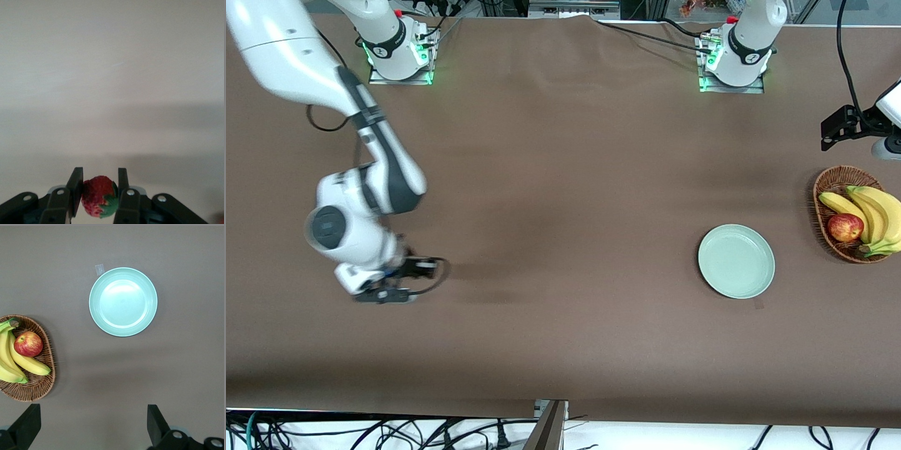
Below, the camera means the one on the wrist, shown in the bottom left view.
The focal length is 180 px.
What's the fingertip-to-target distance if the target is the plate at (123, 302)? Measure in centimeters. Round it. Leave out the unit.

42

